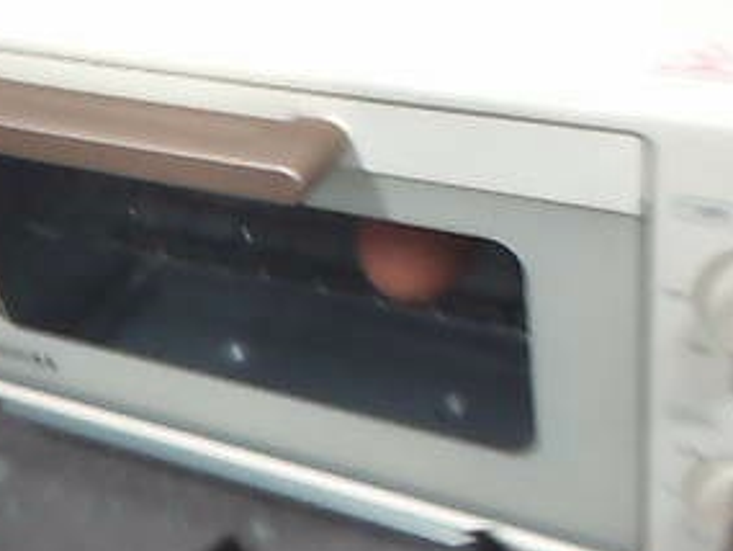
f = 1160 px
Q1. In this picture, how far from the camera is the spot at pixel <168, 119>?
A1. Close to 31.9 cm.

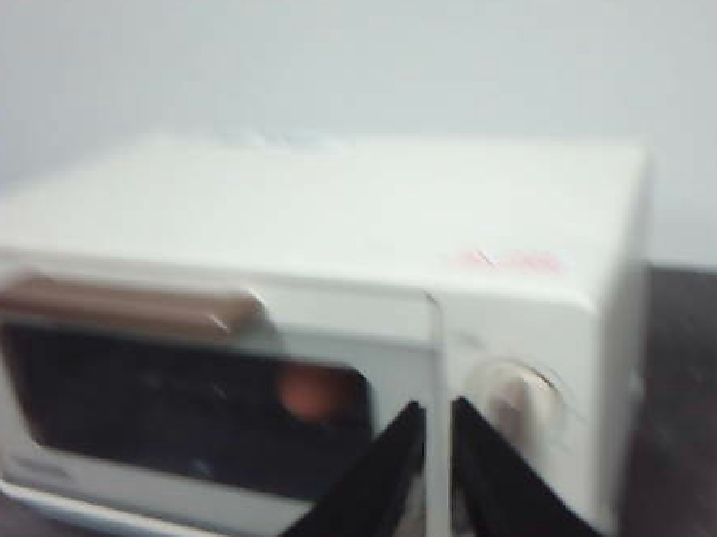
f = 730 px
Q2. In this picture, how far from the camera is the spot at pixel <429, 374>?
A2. Close to 30.2 cm.

